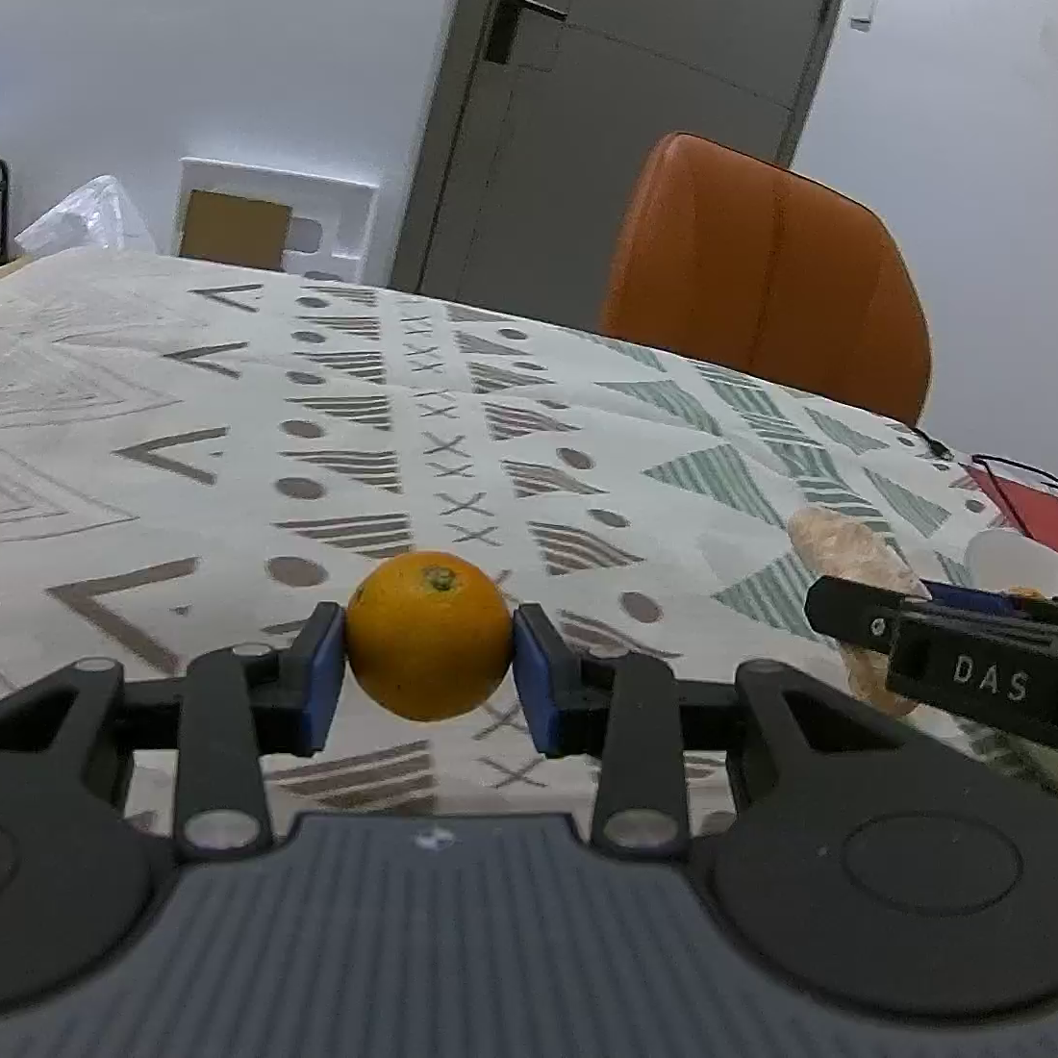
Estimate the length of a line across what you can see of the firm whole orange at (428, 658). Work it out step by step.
Physical size ≈ 3.5 cm
Edges: (428, 552), (428, 720)
Size in pixels = 720 - 552 = 168 px
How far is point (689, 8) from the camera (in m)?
1.354
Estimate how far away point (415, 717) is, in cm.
14.0
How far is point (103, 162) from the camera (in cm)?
148.5
